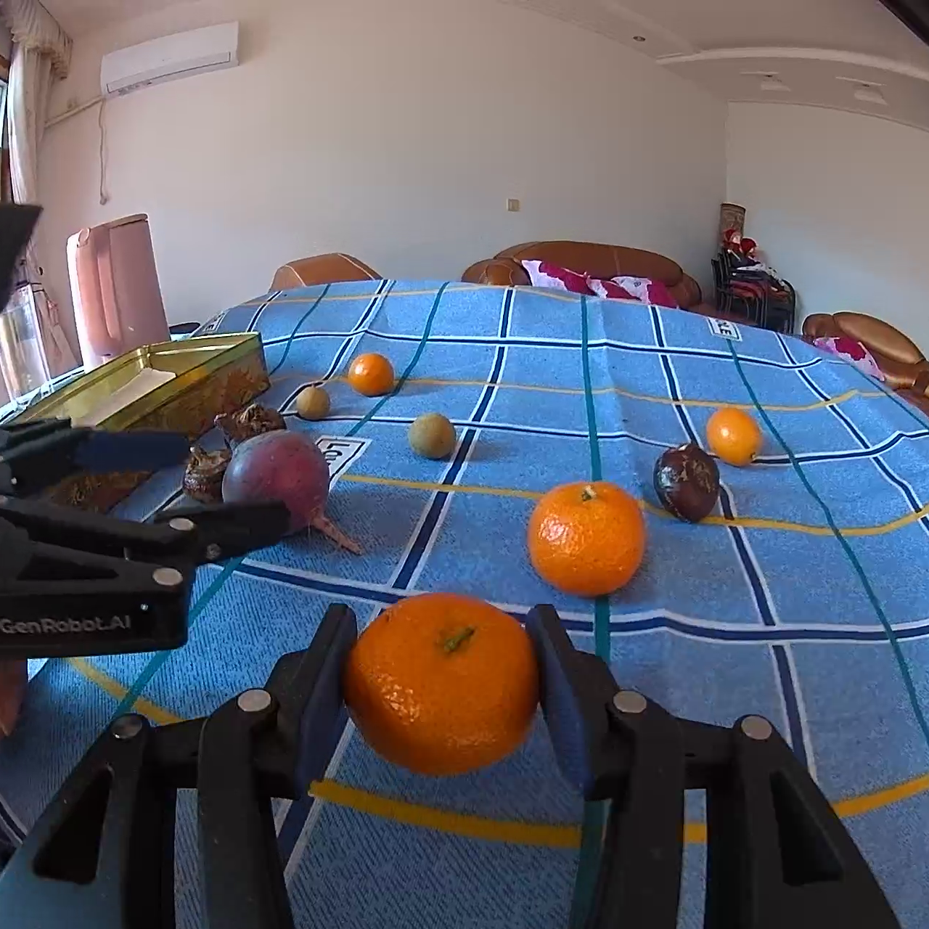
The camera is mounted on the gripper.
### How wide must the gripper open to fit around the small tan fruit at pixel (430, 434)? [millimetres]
Something like 28 mm.

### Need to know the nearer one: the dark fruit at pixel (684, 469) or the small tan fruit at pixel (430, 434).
It looks like the dark fruit is nearer.

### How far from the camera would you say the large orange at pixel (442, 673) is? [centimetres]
Maybe 8.6 cm.

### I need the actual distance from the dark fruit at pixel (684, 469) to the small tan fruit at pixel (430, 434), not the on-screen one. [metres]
Somewhere around 0.138 m.

